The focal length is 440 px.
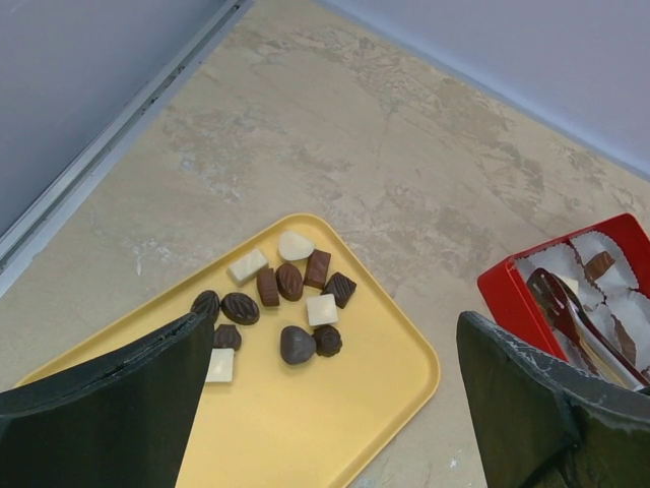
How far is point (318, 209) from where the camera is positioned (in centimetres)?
46.5

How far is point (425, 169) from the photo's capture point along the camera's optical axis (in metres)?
0.52

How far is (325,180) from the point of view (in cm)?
48.2

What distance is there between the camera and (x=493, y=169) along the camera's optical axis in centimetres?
54.8

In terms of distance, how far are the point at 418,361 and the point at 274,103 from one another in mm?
329

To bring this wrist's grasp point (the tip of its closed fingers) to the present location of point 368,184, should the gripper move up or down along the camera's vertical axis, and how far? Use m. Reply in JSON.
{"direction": "up", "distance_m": 0.093}

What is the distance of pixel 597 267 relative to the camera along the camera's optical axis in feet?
1.63

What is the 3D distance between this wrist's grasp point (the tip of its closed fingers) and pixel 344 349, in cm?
26.7

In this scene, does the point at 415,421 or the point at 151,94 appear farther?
the point at 151,94

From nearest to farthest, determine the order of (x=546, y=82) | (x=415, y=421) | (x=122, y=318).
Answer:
(x=122, y=318), (x=415, y=421), (x=546, y=82)

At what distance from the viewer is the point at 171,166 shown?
449 millimetres

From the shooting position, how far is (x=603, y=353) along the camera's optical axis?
0.44 metres

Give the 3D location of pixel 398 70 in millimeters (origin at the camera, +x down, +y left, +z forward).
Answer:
(-234, -100, 585)

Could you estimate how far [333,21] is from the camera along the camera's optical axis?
23.52 inches

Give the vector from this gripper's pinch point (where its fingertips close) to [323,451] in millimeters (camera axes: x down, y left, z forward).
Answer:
(148, 4, 216)

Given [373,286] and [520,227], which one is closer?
[373,286]

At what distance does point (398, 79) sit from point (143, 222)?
1.212ft

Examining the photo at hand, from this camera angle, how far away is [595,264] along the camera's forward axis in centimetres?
49.8

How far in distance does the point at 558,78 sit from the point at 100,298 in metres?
0.61

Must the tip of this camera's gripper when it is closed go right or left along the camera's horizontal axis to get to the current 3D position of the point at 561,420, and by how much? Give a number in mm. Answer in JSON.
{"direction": "right", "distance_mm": 38}

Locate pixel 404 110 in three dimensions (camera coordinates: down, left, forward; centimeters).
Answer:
(-17.1, -10.3, 55.6)

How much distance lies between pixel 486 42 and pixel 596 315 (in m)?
0.38

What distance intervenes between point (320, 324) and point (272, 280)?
0.193 ft

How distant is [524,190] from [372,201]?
0.21m

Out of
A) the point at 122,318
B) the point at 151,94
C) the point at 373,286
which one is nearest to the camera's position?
the point at 122,318

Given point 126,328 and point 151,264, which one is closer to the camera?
point 126,328

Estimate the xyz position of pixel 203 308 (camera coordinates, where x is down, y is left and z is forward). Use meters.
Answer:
(0.055, 0.103, 0.380)
